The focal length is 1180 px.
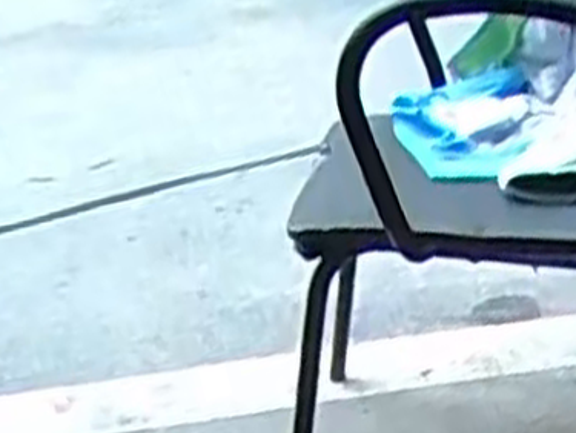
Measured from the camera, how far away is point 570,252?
1.284 metres

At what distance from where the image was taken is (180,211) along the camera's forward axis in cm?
244.6

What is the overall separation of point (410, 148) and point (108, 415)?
661 mm

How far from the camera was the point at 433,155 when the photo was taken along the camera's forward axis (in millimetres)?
1454

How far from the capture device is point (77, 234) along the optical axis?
2365 millimetres

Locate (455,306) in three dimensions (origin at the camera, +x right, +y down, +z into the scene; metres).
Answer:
(0.288, 0.154, 2.012)

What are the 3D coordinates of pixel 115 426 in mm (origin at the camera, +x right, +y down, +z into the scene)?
(-257, 314, 1765)

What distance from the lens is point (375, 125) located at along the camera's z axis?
1.491 meters

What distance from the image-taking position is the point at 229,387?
1.829 metres

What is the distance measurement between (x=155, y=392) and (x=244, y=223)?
0.687m

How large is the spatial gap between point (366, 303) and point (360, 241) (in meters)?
0.775

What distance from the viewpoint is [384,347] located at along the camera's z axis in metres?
1.879

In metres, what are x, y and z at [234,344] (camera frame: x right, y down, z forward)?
(-0.089, 0.215, 1.974)

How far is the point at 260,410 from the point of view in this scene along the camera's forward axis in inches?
70.24

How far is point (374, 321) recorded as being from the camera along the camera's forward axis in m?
1.978
